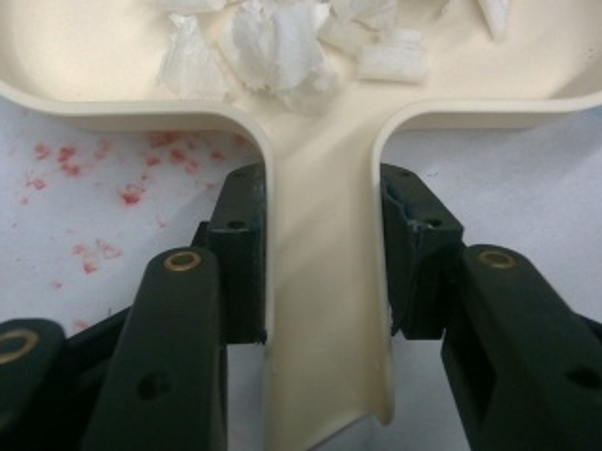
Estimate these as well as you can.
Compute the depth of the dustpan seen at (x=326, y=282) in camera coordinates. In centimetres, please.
Depth: 9.9 centimetres.
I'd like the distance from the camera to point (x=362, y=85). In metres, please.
The depth is 0.105 metres.
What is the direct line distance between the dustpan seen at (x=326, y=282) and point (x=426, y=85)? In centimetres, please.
They're about 5.7 centimetres apart.
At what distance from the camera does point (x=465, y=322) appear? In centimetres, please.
7.1 centimetres or so.
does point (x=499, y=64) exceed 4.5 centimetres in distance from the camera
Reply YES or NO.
YES
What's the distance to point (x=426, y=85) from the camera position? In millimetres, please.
Looks like 105 millimetres.
